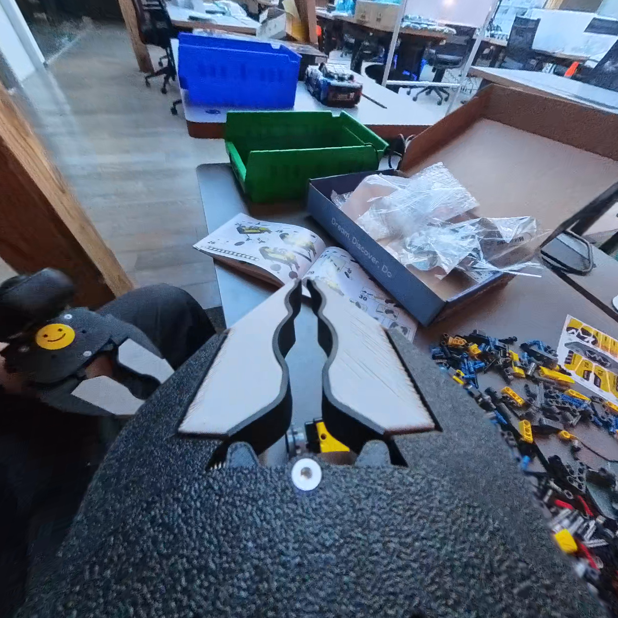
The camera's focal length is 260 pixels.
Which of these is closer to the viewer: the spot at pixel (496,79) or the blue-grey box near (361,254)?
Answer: The blue-grey box near (361,254).
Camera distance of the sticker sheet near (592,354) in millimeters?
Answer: Looks like 364 mm.
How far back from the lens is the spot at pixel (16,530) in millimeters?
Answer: The camera is 230 mm from the spot at pixel (16,530).
